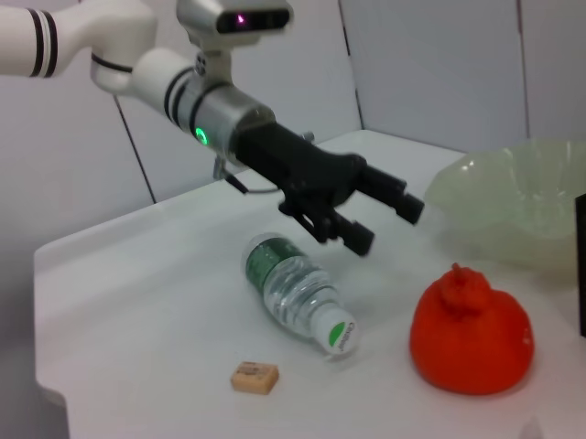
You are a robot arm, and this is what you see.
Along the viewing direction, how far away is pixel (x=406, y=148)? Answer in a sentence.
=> It's roughly 87.7 centimeters from the lens.
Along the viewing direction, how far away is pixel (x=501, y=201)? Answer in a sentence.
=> It's roughly 60.2 centimeters from the lens.
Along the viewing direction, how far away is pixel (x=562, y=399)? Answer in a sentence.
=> It's roughly 35.7 centimeters from the lens.
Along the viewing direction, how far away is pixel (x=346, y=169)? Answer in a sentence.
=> It's roughly 43.1 centimeters from the lens.
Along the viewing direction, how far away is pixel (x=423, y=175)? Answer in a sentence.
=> It's roughly 76.2 centimeters from the lens.
